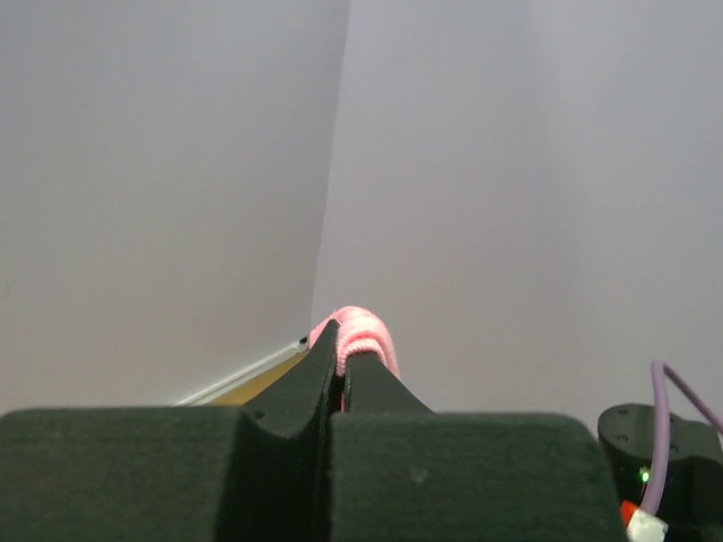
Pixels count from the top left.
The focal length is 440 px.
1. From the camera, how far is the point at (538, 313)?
0.684 m
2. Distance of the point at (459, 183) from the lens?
0.695 m
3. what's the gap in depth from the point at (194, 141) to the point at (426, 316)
0.207 m
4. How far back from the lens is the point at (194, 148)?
0.622 m
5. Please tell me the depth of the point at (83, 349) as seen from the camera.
0.638 m
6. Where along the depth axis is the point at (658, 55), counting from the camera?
0.498 m
